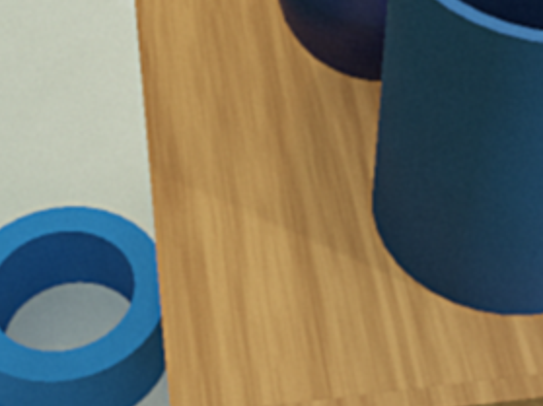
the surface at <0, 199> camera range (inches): 29.2
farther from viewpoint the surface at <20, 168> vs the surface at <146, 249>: surface at <20, 168>
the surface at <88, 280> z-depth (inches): 27.6
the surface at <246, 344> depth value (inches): 11.4
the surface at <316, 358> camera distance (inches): 11.3
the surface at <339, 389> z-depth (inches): 11.1
